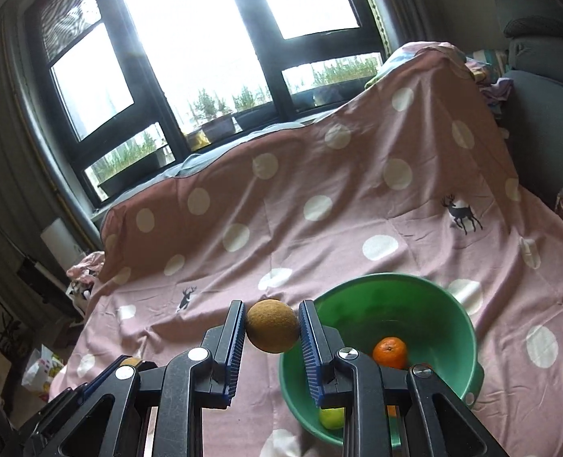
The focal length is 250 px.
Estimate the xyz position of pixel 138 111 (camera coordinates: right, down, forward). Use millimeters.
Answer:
(-714, -609, 1011)

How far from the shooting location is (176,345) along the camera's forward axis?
1.264 ft

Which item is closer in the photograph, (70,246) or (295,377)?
(295,377)

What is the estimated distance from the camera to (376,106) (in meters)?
0.539

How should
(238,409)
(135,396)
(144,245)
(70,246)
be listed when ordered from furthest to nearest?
(70,246)
(144,245)
(238,409)
(135,396)

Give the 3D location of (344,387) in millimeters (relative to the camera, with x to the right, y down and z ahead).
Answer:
(20, 49, 64)

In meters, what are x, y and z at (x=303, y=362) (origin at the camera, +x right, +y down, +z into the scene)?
(0.028, 0.162, 0.271)

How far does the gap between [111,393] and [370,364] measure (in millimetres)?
82

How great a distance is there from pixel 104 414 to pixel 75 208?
4.504 feet

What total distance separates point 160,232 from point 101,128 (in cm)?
91.6

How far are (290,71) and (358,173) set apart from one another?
86.8cm

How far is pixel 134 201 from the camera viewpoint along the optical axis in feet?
2.158

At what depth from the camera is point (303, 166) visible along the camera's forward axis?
0.598 metres

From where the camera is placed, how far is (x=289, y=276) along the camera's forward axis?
428 millimetres

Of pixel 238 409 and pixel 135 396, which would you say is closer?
pixel 135 396

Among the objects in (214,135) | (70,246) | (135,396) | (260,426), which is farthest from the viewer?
(214,135)

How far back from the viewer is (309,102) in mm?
1215

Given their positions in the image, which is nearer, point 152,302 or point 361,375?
point 361,375

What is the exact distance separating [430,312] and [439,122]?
412mm

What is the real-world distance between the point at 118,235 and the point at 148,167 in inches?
28.83

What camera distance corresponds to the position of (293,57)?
101.8 centimetres

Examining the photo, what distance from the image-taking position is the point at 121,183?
4.087 ft

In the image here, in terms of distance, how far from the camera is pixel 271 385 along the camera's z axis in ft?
0.861
